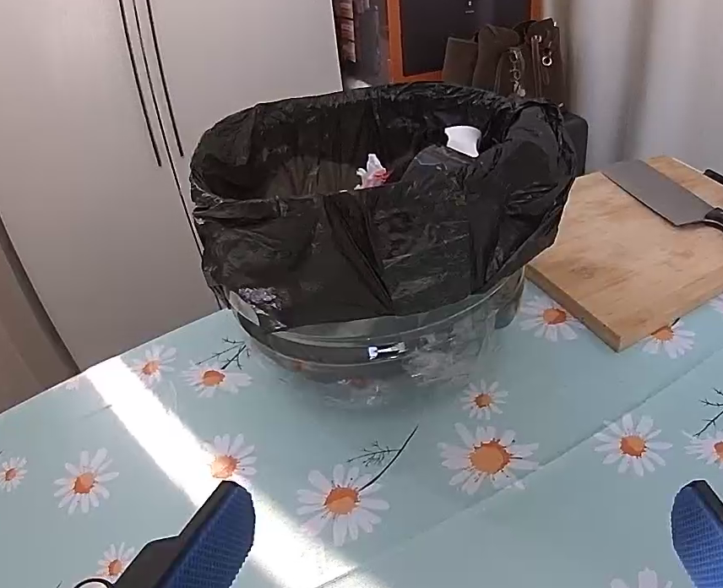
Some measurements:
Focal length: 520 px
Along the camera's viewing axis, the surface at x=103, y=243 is 130.1 cm out.
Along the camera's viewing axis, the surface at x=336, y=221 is 26.4 cm out.
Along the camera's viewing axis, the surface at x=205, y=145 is 36.9 cm out.
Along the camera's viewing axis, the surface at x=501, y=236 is 29.6 cm out.
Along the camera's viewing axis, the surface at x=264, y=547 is 30.7 cm out.
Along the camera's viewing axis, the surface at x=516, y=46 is 97.9 cm out.
